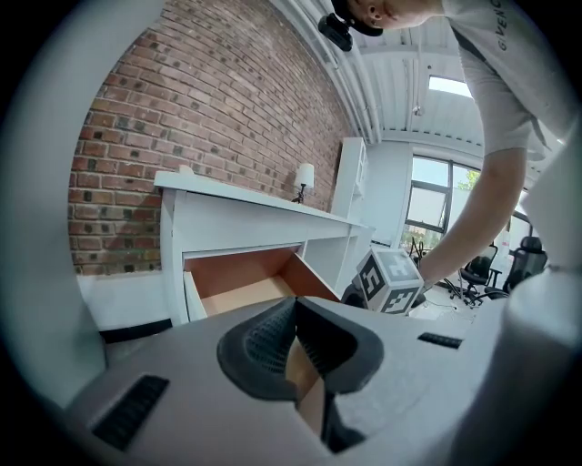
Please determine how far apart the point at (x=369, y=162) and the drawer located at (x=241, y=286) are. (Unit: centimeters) 318.8
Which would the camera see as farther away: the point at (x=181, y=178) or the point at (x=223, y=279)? point at (x=223, y=279)
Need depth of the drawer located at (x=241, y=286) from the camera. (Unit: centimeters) 31.0
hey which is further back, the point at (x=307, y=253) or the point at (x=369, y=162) point at (x=369, y=162)
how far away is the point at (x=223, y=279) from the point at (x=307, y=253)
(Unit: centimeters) 76.4
